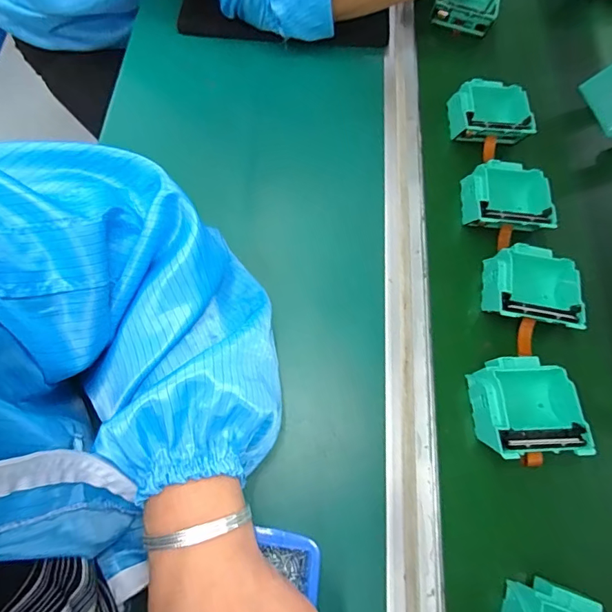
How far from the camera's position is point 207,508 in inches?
9.97

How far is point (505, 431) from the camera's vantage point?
1.117 feet

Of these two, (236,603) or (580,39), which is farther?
(580,39)

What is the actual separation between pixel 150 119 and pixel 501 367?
1.568ft

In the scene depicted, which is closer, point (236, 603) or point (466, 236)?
point (236, 603)

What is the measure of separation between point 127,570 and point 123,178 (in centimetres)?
26.8

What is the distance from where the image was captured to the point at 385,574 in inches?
12.77

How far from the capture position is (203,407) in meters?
0.260

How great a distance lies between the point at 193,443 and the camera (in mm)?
258

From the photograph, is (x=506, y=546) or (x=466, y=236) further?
(x=466, y=236)

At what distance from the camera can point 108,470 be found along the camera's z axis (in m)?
0.266

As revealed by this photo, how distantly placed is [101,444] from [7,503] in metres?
0.066

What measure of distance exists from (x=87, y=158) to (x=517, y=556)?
43.3cm

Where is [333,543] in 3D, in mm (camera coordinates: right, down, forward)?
(21, 182, 338)

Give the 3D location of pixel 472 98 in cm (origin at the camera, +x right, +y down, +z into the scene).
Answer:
(17.7, -22.0, 48.0)

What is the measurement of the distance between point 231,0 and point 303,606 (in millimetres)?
563

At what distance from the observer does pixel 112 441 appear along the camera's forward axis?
0.845 ft

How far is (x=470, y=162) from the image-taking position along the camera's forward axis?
0.490m

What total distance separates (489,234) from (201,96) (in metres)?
0.370

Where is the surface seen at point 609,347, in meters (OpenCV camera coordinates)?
(0.287, 0.040, 0.425)

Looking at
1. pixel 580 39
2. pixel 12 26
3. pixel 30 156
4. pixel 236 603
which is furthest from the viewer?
pixel 12 26

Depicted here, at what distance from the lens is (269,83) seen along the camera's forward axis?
0.531 m

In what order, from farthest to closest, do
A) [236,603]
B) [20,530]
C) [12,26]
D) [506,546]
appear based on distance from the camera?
[12,26]
[506,546]
[236,603]
[20,530]
